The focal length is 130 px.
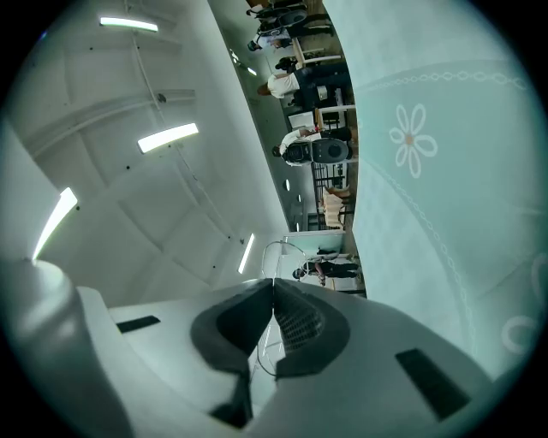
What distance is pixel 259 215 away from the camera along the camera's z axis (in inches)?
175.51

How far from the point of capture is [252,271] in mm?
3844

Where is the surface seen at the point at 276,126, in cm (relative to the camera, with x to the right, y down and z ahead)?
(17.3, -414.8, 520.1)

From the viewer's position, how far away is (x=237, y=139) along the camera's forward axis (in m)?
2.887

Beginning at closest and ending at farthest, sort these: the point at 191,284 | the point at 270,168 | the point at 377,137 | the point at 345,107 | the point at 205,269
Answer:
the point at 377,137 → the point at 345,107 → the point at 191,284 → the point at 205,269 → the point at 270,168

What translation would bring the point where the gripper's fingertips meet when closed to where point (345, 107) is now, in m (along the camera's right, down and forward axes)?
(1.061, -1.655, 1.297)

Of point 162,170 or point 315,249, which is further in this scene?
point 315,249

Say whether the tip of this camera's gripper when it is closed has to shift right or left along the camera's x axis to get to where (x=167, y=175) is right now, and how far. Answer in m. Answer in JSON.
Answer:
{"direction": "left", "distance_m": 2.151}

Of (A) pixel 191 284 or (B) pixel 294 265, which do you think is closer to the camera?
(A) pixel 191 284

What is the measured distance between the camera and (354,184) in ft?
8.140

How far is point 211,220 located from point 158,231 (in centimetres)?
138.7

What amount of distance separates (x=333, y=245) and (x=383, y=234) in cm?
432.4

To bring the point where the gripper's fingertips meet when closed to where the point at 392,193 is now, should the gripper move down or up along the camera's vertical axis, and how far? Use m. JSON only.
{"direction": "up", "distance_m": 0.115}

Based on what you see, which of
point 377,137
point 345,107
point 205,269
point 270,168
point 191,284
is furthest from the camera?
point 270,168

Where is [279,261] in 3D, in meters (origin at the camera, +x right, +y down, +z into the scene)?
(0.199, 1.398, 3.938)

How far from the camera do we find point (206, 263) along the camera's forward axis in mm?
2975

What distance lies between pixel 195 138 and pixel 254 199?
2405mm

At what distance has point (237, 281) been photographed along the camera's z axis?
11.102 ft

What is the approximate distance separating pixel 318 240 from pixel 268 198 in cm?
222.7

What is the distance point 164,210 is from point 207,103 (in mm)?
2678

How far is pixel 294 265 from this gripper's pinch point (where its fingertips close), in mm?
3936

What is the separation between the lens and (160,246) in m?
1.994

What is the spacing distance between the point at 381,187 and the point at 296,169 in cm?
550.0

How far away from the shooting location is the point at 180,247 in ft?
7.845

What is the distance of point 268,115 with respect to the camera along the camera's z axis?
4859 millimetres

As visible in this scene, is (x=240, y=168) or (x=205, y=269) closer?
(x=205, y=269)

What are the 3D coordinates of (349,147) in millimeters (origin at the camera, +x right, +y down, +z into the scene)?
(1053, -956, 1506)
